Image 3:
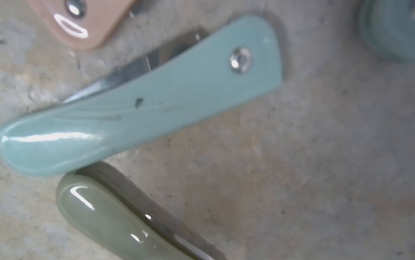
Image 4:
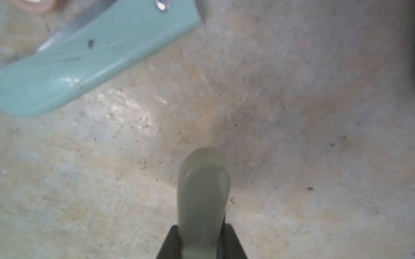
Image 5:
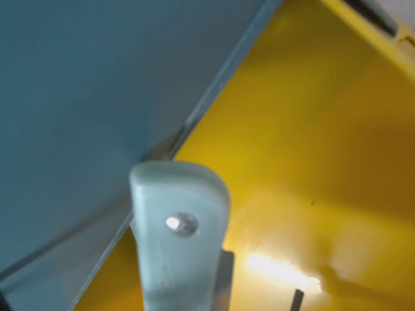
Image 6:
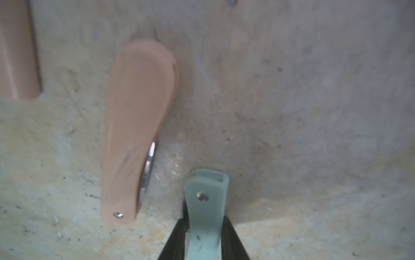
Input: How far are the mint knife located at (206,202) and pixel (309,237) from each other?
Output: 7.4 centimetres
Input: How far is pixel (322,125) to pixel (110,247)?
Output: 17.4 centimetres
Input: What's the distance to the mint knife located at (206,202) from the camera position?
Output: 8.0 centimetres
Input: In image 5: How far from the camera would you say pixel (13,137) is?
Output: 5.0 centimetres
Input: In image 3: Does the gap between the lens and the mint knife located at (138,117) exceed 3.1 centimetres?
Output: yep
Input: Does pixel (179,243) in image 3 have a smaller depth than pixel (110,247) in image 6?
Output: yep
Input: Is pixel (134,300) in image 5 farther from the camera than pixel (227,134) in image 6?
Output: yep
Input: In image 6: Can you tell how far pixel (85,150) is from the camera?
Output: 8.0 centimetres
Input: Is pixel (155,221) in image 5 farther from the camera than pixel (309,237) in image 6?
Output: nope
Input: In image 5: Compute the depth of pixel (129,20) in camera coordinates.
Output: 4.5 centimetres
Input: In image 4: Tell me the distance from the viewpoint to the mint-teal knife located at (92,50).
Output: 6.8 centimetres
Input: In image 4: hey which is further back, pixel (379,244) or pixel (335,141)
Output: pixel (379,244)
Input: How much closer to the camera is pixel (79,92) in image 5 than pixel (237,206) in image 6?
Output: 3.8 centimetres
